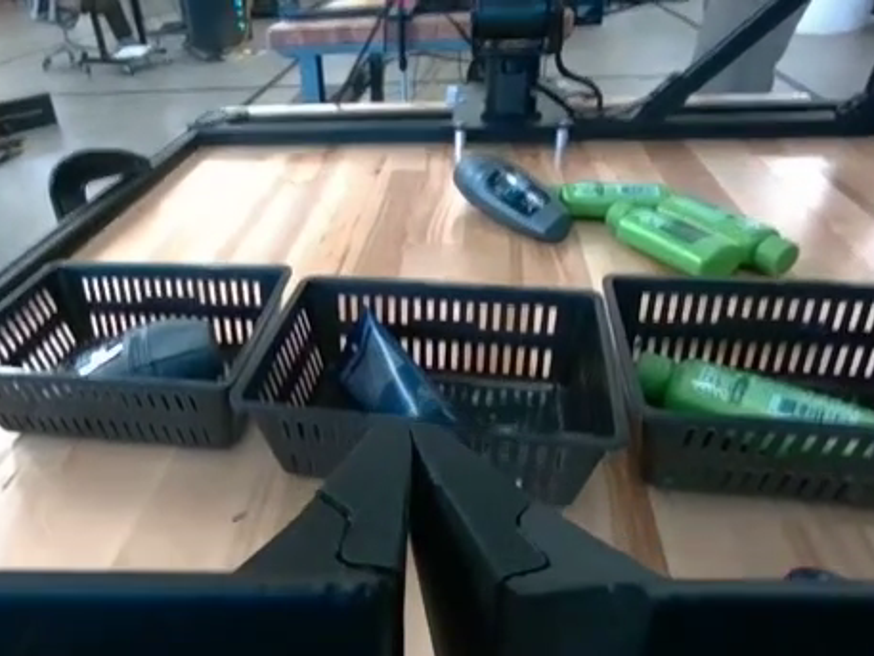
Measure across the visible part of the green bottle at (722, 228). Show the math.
Actual size ≈ 10.0 cm
Opposite edges: (665, 200), (792, 263)
Apparent size = sqrt((792 - 665)^2 + (263 - 200)^2) = 142 px
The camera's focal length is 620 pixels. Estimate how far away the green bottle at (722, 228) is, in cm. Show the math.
Distance from the camera = focal length * actual size / apparent size = 620 * 10.0 / 142 = 43.7 cm
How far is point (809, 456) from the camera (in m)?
0.239
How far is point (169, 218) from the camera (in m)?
0.583
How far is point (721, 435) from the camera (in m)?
0.241
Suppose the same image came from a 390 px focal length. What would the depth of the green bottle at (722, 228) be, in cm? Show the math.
Distance from the camera = focal length * actual size / apparent size = 390 * 10.0 / 142 = 27.5 cm
